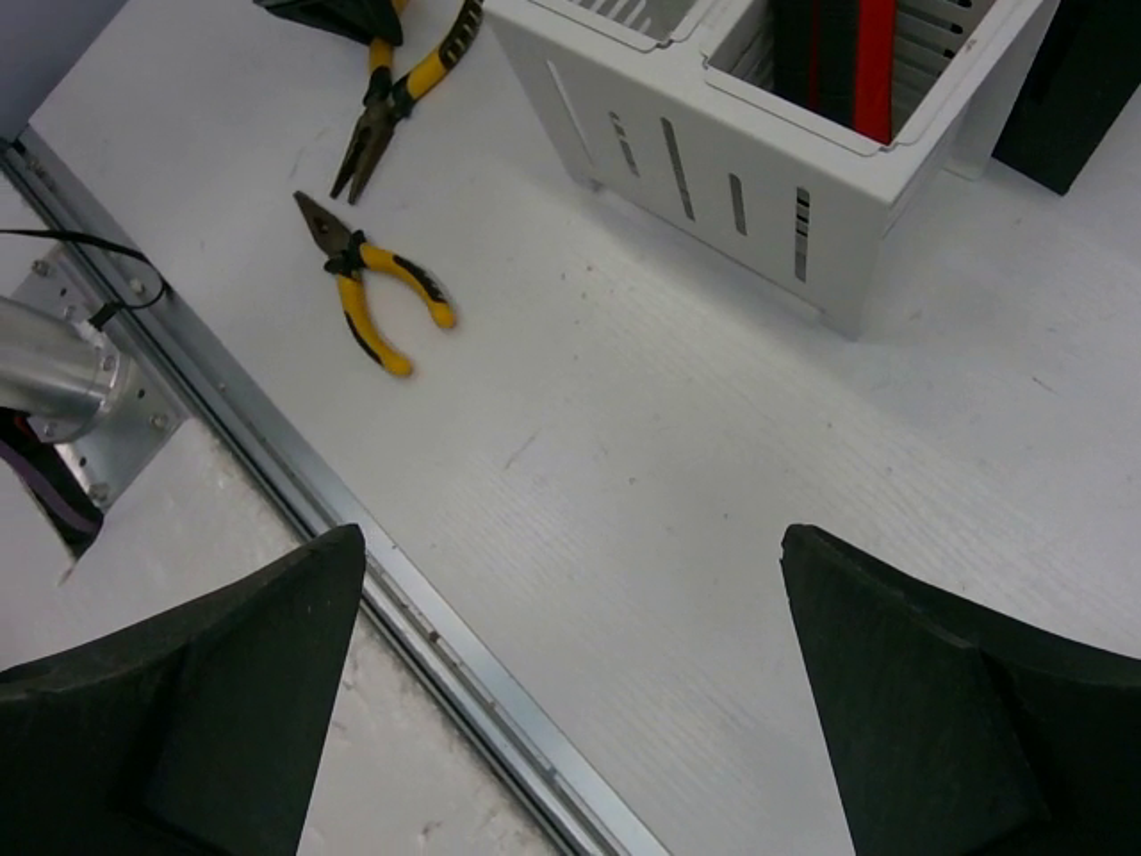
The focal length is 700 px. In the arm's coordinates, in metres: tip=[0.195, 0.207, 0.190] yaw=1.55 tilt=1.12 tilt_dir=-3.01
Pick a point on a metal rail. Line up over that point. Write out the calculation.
Metal rail: at (418, 596)
Spot straight below the gripper: (697, 584)
Error right in the picture: about -0.148 m
Error up in the picture: about -0.003 m
Picture right, in the arm's axes = (cos(yaw), sin(yaw)) = (cos(1.55), sin(1.55)) = (0.021, 1.000)
Picture up, in the arm's axes = (-sin(yaw), cos(yaw)) = (-1.000, 0.021)
Move = error right * picture right + error up * picture up = -0.148 * (0.021, 1.000) + (-0.003) * (-1.000, 0.021) = (0.000, -0.148) m
Target = tip + move = (0.195, 0.207) + (0.000, -0.148) = (0.195, 0.059) m
Distance to move = sqrt(0.000^2 + (-0.148)^2) = 0.148 m
Lined up before the move (within 0.02 m)? 0.148 >= 0.02, so no
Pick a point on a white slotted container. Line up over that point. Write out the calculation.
White slotted container: at (714, 161)
Spot straight below the gripper: (697, 584)
Error right in the picture: about 0.029 m
Error up in the picture: about 0.158 m
Picture right, in the arm's axes = (cos(yaw), sin(yaw)) = (cos(1.55), sin(1.55)) = (0.021, 1.000)
Picture up, in the arm's axes = (-sin(yaw), cos(yaw)) = (-1.000, 0.021)
Move = error right * picture right + error up * picture up = 0.029 * (0.021, 1.000) + 0.158 * (-1.000, 0.021) = (-0.157, 0.032) m
Target = tip + move = (0.195, 0.207) + (-0.157, 0.032) = (0.038, 0.239) m
Distance to move = sqrt((-0.157)^2 + 0.032^2) = 0.160 m
Lined up before the move (within 0.02 m)? 0.160 >= 0.02, so no
